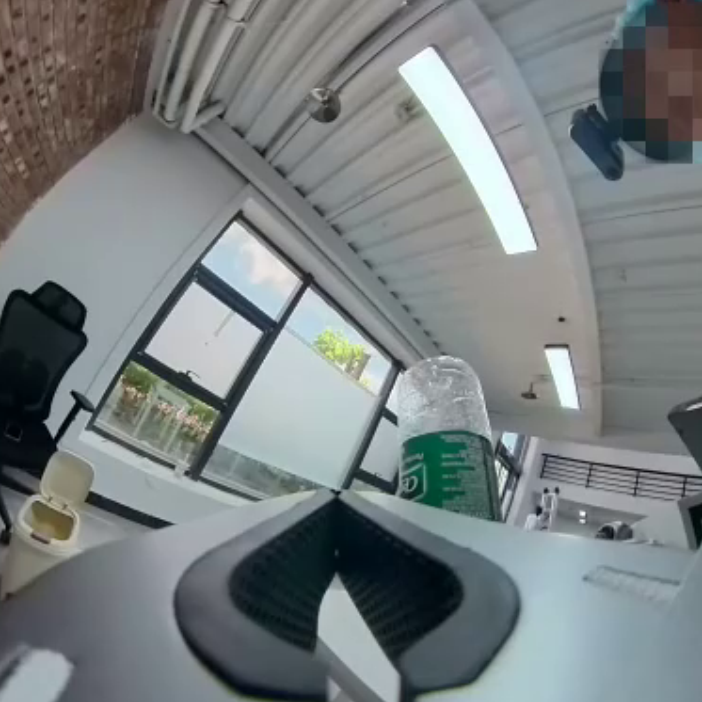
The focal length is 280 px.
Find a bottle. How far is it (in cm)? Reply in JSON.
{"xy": [446, 435], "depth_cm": 16.3}
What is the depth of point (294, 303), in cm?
269.0
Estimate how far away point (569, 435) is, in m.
3.286
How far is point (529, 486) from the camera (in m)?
6.586
